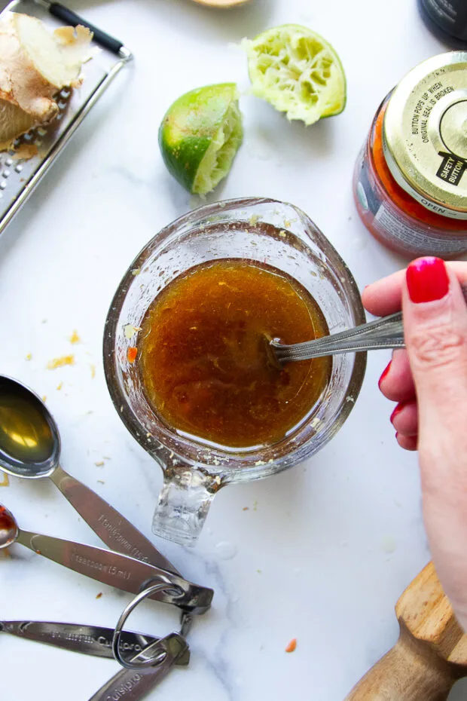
Out of the lime peel at <202, 136> and the stainless steel spoon at <346, 341>, the one further from the camera is the lime peel.
A string stretched from the lime peel at <202, 136> to the spoon handle at <117, 570> would measure 0.19 m.
The amber dressing liquid at <230, 353> is at a depth of 0.39 m.
The z-distance from the camera to the spot at pixel <102, 207> is 0.43 m.
Measured point to point, the amber dressing liquid at <230, 353> and the stainless steel spoon at <346, 341> are 0.07 m apart.
The estimated depth of the glass measuring cup at <155, 273> from the camera is 0.39 m.
